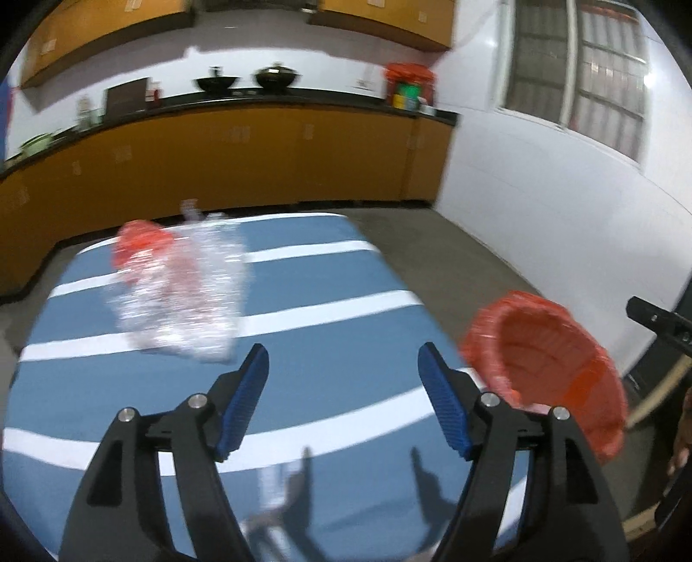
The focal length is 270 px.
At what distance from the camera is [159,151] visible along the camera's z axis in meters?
1.123

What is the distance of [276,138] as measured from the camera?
1371 millimetres

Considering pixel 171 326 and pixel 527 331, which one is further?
pixel 527 331

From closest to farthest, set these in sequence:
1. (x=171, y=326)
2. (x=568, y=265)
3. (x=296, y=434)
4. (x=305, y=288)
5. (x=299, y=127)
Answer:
1. (x=296, y=434)
2. (x=171, y=326)
3. (x=305, y=288)
4. (x=568, y=265)
5. (x=299, y=127)

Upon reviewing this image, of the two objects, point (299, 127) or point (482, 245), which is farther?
point (482, 245)

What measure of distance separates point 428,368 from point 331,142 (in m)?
1.684

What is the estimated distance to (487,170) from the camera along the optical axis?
5.002ft

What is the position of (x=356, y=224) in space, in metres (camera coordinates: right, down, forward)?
(0.075, -0.371, 1.668)

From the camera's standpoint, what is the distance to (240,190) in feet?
4.885

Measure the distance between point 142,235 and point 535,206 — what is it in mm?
1756

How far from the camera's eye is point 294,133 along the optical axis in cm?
139.5

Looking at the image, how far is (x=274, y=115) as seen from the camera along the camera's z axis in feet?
4.207

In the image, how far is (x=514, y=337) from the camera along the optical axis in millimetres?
361

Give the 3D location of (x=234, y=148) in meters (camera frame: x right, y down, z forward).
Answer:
(-0.644, -0.786, 1.315)

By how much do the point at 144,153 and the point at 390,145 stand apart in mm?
1600

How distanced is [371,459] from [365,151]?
5.831 ft

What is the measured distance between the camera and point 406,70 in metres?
1.612
